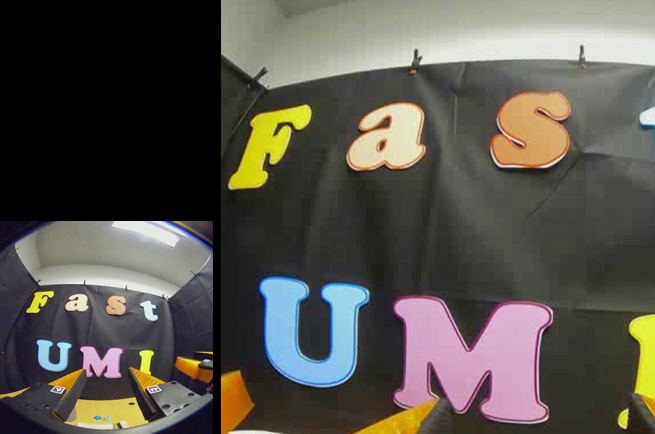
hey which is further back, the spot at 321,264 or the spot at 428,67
the spot at 428,67
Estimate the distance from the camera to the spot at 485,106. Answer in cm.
100 centimetres
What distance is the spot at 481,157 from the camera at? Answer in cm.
90 centimetres
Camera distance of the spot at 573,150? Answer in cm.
82 centimetres
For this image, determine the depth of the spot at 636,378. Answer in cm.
55 centimetres
